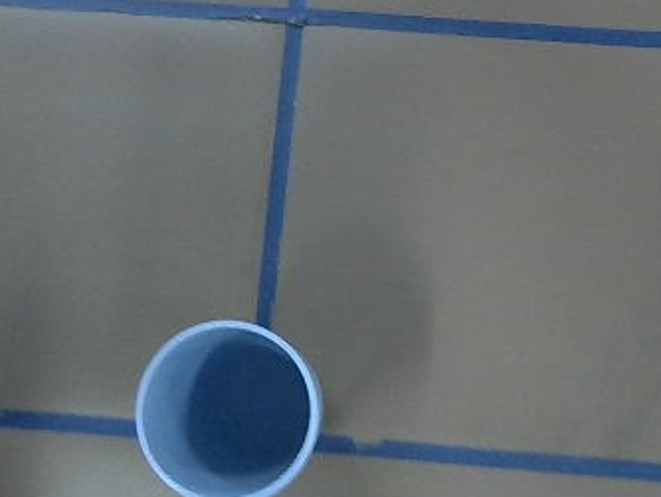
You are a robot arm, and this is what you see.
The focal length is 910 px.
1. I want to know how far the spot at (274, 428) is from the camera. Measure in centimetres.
50.4 cm
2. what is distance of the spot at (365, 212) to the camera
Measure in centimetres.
51.3 cm
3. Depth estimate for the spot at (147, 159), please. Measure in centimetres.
53.3 cm
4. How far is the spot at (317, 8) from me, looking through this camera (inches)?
20.9 in
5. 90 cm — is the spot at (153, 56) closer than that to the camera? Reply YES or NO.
YES
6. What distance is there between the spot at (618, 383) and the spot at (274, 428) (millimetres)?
188 mm
